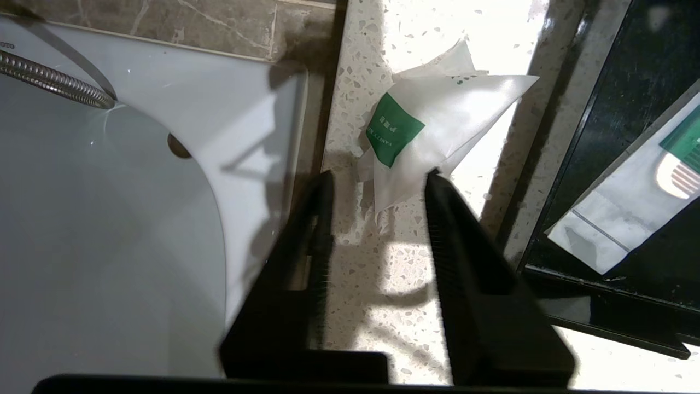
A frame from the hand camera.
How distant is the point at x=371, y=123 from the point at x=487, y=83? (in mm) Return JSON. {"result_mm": 53}
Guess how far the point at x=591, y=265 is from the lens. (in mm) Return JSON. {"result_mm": 192}
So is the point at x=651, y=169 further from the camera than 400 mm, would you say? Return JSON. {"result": false}
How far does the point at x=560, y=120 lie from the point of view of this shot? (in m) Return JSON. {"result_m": 0.17}
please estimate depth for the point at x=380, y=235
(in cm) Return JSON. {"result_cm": 21}
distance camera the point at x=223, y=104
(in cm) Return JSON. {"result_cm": 44}
